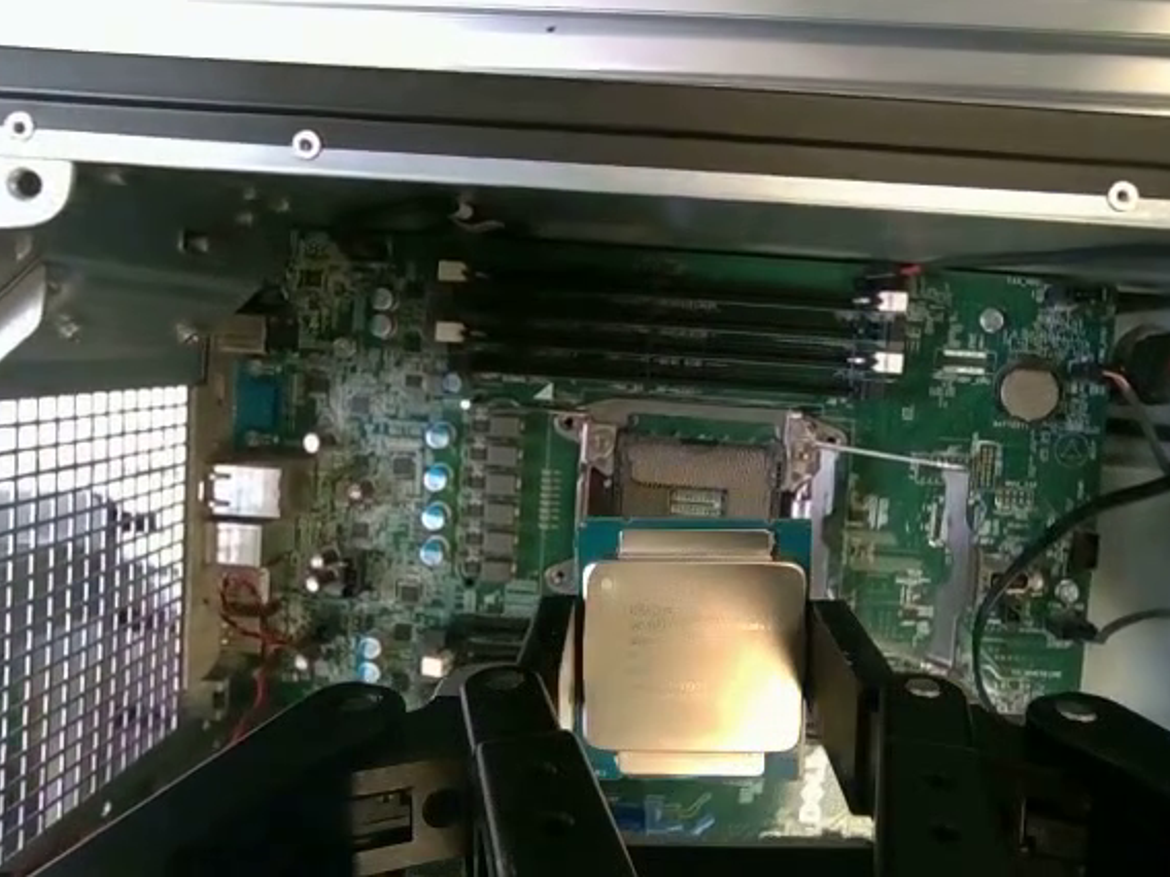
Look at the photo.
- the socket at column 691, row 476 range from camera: 29cm
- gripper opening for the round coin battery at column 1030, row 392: 2cm
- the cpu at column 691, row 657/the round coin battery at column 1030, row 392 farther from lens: the round coin battery
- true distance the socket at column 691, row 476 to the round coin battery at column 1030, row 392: 12cm
